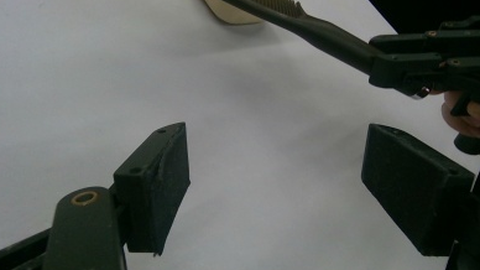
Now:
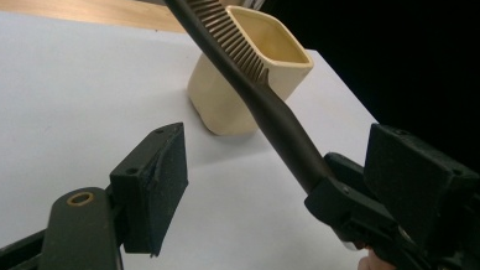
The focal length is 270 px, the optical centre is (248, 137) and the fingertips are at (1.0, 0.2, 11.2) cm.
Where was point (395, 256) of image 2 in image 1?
[453, 83]
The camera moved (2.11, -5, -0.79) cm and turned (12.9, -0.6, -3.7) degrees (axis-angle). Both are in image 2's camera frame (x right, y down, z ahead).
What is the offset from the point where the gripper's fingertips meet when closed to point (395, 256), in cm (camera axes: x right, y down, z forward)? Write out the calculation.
Match in image 1: (453, 83)
Lens distortion: small
Without the rotation = (453, 83) rotated by (-12.9, 0.6, 3.7) degrees = (456, 158)
Shift in y = 158 - 256 = -98 px
Pixels from centre = 158 - 137 = 21 px
Depth = (focal length * move down - pixels from centre * move ahead) / shift = (270 * (-5) - 21 * (-0.79)) / (-98) = (-1350 - (-16.59)) / (-98) = -1333.41 / (-98) = 13.6 cm
Right of the camera = (x - centre x) * depth / focal length = (395 - 248) * 13.6 / 270 = 7.4 cm
Down from the camera = (y - centre y) * depth / focal length = (256 - 137) * 13.6 / 270 = 6.0 cm
Offset = (right, down, depth) - fingertips = (7.4, 6.0, 13.6) - (1.0, 0.2, 11.2) = (6.4, 5.8, 2.4) cm
Between the fingers? no
